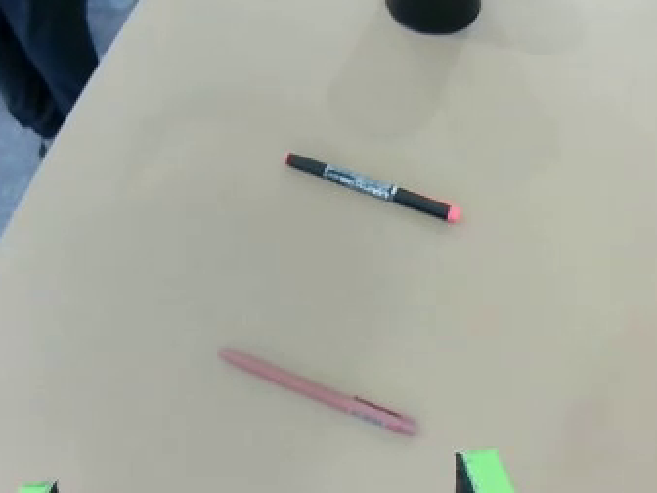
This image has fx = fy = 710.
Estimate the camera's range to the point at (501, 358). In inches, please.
Around 18.3 in.
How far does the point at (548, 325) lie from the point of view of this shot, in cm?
Around 47.0 cm.
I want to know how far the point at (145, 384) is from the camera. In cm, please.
Around 47.6 cm.
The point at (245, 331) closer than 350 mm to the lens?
No.
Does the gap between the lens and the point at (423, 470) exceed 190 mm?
Yes.
